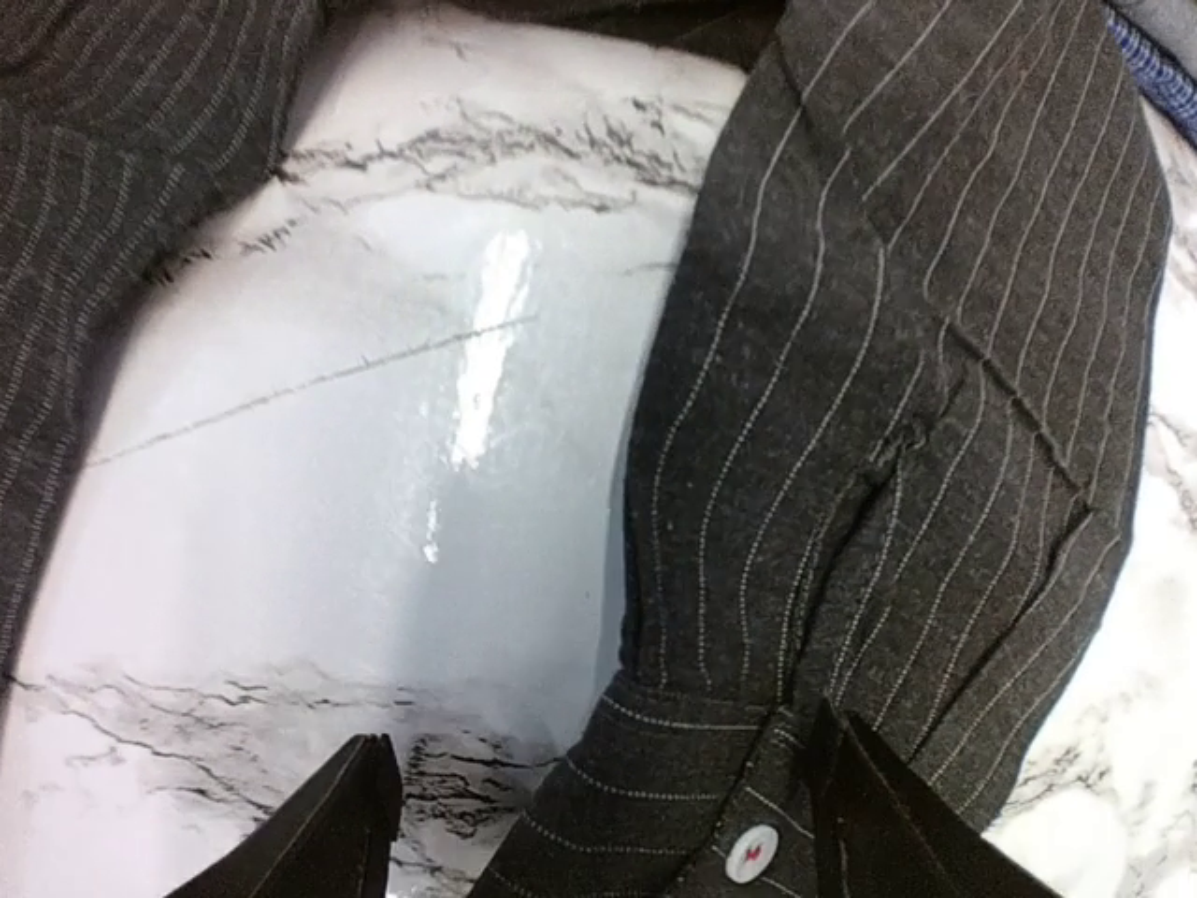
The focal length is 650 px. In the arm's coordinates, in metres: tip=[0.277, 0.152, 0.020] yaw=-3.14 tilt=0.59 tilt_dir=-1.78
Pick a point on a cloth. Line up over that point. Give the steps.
Cloth: pixel (887, 429)
Where the gripper would land: (590, 770)
Offset right in the image ≈ 0.057 m
Offset up in the image ≈ 0.056 m
Image right, in the arm's axes = (cos(yaw), sin(yaw)) = (cos(-3.14), sin(-3.14)) = (-1.000, -0.002)
Image up, in the arm's axes = (-sin(yaw), cos(yaw)) = (0.002, -1.000)
Move = offset right × image right + offset up × image up = 0.057 × (-1.000, -0.002) + 0.056 × (0.002, -1.000) = (-0.057, -0.056) m
Goal = tip + move = (0.277, 0.152) + (-0.057, -0.056) = (0.220, 0.096) m
Length of the move = √((-0.057)² + (-0.056)²) = 0.080 m
Lined up before moving (within 0.02 m)? 0.080 ≥ 0.02, so no
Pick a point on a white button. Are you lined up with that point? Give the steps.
White button: pixel (754, 850)
Where the gripper would land: (590, 770)
Offset right in the image ≈ 0.028 m
Offset up in the image ≈ -0.017 m
Image right, in the arm's axes = (cos(yaw), sin(yaw)) = (cos(-3.14), sin(-3.14)) = (-1.000, -0.002)
Image up, in the arm's axes = (-sin(yaw), cos(yaw)) = (0.002, -1.000)
Move = offset right × image right + offset up × image up = 0.028 × (-1.000, -0.002) + (-0.017) × (0.002, -1.000) = (-0.028, 0.017) m
Goal = tip + move = (0.277, 0.152) + (-0.028, 0.017) = (0.249, 0.169) m
Length of the move = √((-0.028)² + 0.017²) = 0.033 m
Lined up (within 0.02 m)? 0.033 ≥ 0.02, so no
